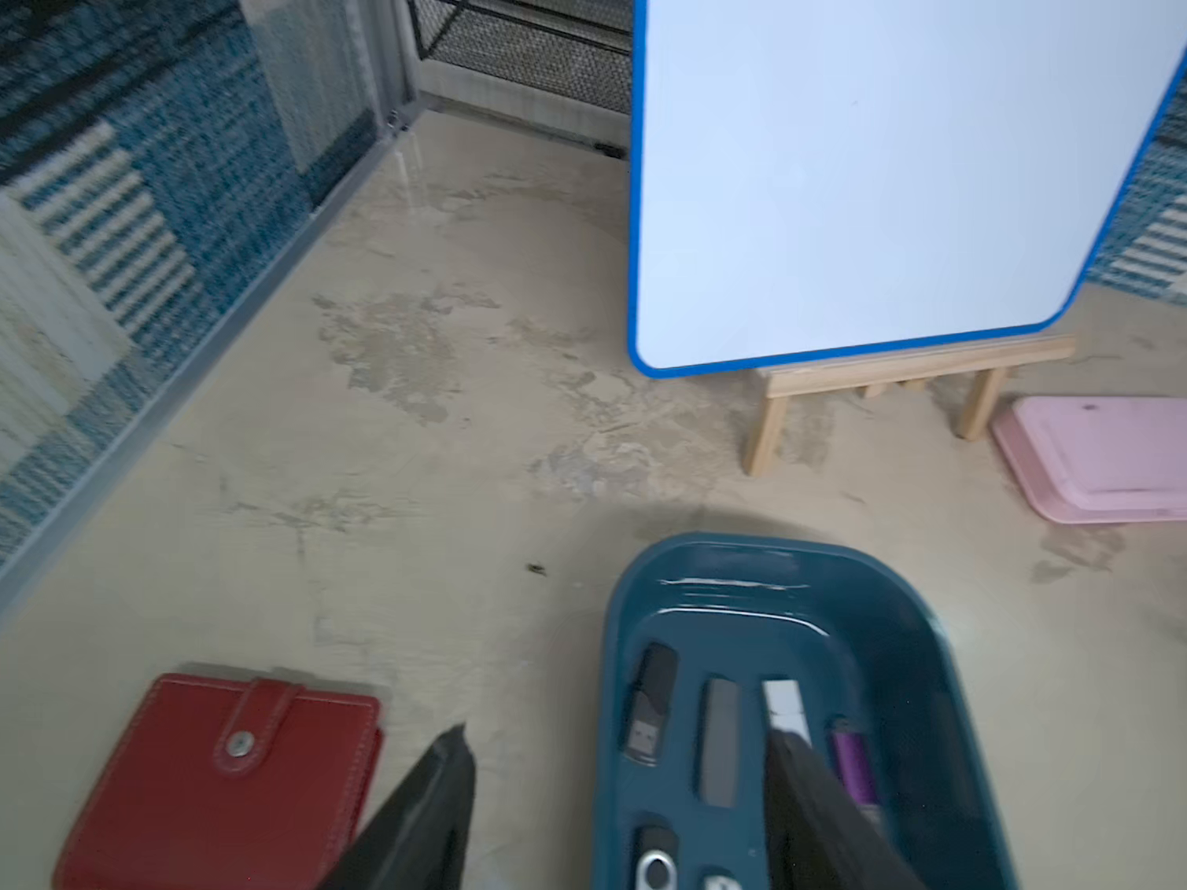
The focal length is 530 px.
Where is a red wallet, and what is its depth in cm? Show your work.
Location: (219, 817)
Edges: (98, 779), (359, 808)
Size in pixels = √((359 − 98)² + (808 − 779)²) = 263 px
True size ≈ 10.5 cm
Depth = focal length × true size ÷ size in pixels = 530 × 10.5 ÷ 263 = 21.2 cm
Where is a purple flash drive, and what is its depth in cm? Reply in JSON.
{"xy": [854, 758], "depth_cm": 27.4}
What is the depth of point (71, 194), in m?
0.31
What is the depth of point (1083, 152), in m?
0.30
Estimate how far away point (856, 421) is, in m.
0.40
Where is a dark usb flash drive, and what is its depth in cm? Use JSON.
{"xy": [660, 660], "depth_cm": 28.7}
